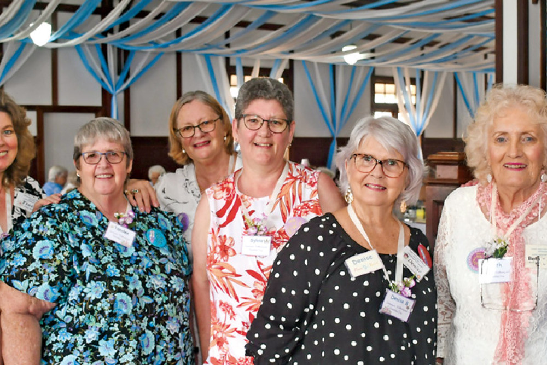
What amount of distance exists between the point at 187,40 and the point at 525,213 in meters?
8.92

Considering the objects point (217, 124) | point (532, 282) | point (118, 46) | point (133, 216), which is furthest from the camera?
point (118, 46)

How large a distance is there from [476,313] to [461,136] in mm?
798

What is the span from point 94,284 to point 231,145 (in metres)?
1.18

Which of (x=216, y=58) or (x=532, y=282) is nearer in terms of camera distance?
(x=532, y=282)

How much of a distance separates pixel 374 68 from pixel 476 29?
5.57 metres

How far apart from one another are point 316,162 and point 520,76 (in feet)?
35.4

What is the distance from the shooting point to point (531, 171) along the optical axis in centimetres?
210

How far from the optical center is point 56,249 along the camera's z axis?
217 centimetres

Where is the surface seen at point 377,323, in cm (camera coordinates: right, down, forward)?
(32, 43, 179)

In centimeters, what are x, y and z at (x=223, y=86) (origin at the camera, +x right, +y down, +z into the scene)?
(-101, -194, 1185)

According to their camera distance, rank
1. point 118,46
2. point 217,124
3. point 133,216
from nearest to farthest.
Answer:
1. point 133,216
2. point 217,124
3. point 118,46

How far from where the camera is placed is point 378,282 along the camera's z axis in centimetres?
182

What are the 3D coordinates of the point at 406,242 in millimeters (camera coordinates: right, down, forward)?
(458, 207, 2004)

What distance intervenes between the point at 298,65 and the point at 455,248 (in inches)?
450

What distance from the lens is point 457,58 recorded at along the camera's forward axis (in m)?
13.3

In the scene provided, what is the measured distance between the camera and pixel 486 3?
6.95 meters

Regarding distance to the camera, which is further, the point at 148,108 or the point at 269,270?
the point at 148,108

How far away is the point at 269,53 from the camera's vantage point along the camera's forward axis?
449 inches

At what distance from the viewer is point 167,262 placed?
97.3 inches

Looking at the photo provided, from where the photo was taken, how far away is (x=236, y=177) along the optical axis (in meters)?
2.44

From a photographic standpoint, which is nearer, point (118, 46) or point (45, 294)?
point (45, 294)

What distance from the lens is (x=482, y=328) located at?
6.97ft
